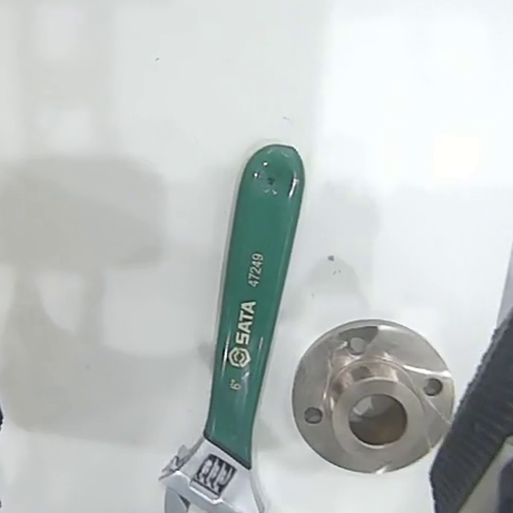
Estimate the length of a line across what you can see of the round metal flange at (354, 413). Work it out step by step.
Real size ≈ 5.6 cm
Edge pixels: (316, 452), (427, 342)
Size in the image = √((427 - 316)² + (452 - 342)²) = 156 px
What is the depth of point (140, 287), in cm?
19.8
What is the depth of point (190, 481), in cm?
20.5
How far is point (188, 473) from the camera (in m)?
0.204
